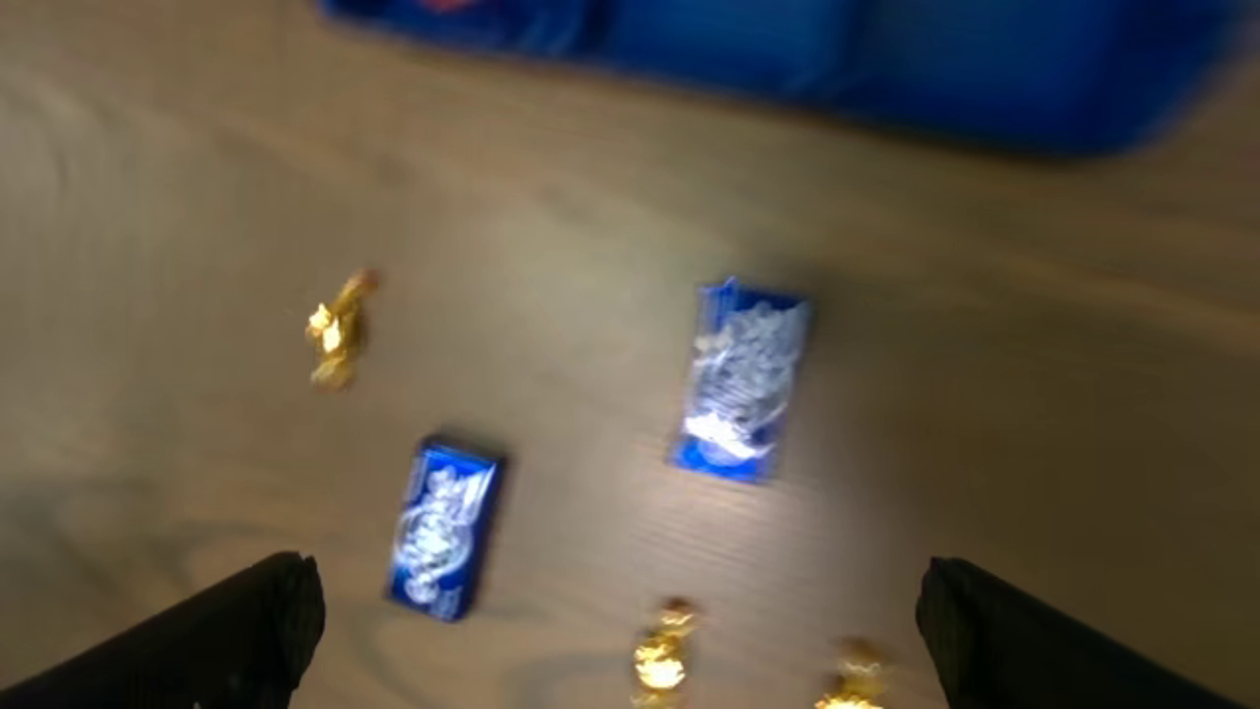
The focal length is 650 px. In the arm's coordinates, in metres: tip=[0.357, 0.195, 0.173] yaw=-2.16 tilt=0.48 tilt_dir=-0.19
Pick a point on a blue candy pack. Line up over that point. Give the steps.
Blue candy pack: at (755, 322)
Spot straight below the gripper: (710, 415)
Error right in the picture ≈ 0.016 m
Error up in the picture ≈ 0.037 m
Picture right, in the arm's axes = (cos(yaw), sin(yaw)) = (cos(-2.16), sin(-2.16)) = (-0.556, -0.831)
Picture up, in the arm's axes = (-sin(yaw), cos(yaw)) = (0.831, -0.556)
Move = error right · picture right + error up · picture up = 0.016 · (-0.556, -0.831) + 0.037 · (0.831, -0.556) = (0.022, -0.034) m
Target = tip + move = (0.357, 0.195) + (0.022, -0.034) = (0.379, 0.161) m
Length of the move = √(0.022² + (-0.034)²) = 0.040 m
Lined up before the move (within 0.02 m)? 0.040 ≥ 0.02, so no
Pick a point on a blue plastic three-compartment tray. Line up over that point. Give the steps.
Blue plastic three-compartment tray: at (1060, 77)
Spot straight below the gripper: (710, 415)
Error right in the picture ≈ 0.126 m
Error up in the picture ≈ 0.131 m
Picture right, in the arm's axes = (cos(yaw), sin(yaw)) = (cos(-2.16), sin(-2.16)) = (-0.556, -0.831)
Picture up, in the arm's axes = (-sin(yaw), cos(yaw)) = (0.831, -0.556)
Move = error right · picture right + error up · picture up = 0.126 · (-0.556, -0.831) + 0.131 · (0.831, -0.556) = (0.039, -0.178) m
Target = tip + move = (0.357, 0.195) + (0.039, -0.178) = (0.396, 0.017) m
Length of the move = √(0.039² + (-0.178)²) = 0.182 m
Lined up before the move (within 0.02 m)? 0.182 ≥ 0.02, so no
